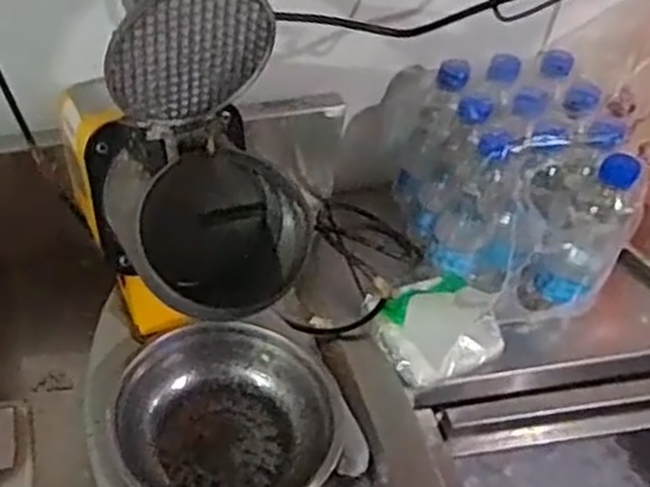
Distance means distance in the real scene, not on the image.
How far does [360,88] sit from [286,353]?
314 millimetres

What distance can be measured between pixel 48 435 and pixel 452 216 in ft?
1.72

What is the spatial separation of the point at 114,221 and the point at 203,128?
0.382 ft

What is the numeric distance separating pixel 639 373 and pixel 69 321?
628 millimetres

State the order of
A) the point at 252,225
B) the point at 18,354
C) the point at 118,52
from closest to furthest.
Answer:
the point at 118,52 → the point at 252,225 → the point at 18,354

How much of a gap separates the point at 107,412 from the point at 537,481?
0.56 m

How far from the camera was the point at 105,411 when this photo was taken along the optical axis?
0.65 meters

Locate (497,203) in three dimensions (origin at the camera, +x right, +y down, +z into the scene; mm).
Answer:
(157, -35, 790)

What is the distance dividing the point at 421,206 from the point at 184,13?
1.585 ft

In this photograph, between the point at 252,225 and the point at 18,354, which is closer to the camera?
the point at 252,225

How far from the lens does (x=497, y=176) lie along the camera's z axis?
76.8 cm

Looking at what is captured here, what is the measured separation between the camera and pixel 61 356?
2.935 ft

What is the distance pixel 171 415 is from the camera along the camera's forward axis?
704 mm

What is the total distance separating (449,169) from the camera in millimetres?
812

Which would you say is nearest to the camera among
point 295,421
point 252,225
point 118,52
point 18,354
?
point 118,52

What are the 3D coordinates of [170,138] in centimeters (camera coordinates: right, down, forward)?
(-10.3, -6.8, 49.6)

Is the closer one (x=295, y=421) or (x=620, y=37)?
(x=295, y=421)

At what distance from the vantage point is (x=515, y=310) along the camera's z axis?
843 mm

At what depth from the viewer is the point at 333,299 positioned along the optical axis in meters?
0.86

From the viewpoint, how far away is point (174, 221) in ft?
1.81

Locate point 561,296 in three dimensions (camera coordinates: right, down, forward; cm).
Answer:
(22.7, 5.6, 82.9)

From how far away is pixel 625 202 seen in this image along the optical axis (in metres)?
0.75
